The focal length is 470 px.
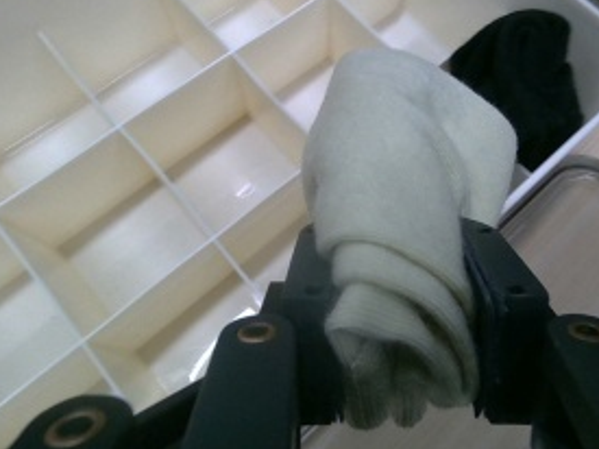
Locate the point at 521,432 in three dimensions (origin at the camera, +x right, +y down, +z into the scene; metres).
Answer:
(0.098, 0.092, 0.197)

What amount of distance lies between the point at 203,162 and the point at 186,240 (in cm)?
4.2

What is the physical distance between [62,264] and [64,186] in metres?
0.037

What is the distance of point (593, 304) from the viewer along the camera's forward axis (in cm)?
21.5

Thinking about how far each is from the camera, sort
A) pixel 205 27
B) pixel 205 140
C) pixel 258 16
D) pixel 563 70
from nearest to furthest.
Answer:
pixel 563 70
pixel 205 27
pixel 205 140
pixel 258 16

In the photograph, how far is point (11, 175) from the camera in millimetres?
245

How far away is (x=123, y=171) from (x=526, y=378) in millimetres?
194

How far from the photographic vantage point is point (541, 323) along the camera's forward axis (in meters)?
0.068

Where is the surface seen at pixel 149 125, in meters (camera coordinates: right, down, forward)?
(-0.063, -0.042, 0.209)

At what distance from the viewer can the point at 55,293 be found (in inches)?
7.24

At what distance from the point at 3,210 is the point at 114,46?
0.101 m

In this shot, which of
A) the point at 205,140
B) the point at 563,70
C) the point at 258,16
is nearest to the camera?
the point at 563,70

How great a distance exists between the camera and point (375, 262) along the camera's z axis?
0.077 meters

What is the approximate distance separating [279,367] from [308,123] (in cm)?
20.1

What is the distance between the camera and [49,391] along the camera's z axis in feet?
0.591

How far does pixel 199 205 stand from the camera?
0.237 m

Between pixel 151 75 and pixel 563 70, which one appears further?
pixel 151 75

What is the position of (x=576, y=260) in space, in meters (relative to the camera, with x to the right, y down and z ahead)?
(0.139, 0.018, 0.222)

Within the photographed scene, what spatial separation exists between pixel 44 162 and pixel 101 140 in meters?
0.069

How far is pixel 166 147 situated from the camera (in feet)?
0.751

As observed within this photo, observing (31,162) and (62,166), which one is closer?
(62,166)

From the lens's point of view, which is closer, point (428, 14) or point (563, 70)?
point (563, 70)

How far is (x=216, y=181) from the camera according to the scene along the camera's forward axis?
0.241 metres
